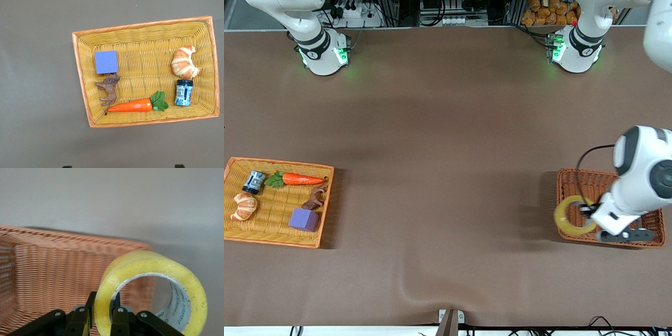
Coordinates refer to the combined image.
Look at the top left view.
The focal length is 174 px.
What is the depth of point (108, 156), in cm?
59.6
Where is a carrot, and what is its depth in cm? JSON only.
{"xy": [131, 105], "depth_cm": 54.6}
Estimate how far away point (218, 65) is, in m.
0.54
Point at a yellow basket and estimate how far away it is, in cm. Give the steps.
Position in the image: (84, 77)
Opposite edges: (80, 82), (217, 65)
Size in pixels = √((217 − 80)² + (82 − 65)²) = 138 px
Actual size ≈ 39.2 cm
Distance = focal length × actual size ÷ size in pixels = 174 × 39.2 ÷ 138 = 49.4 cm
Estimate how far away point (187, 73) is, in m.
0.51
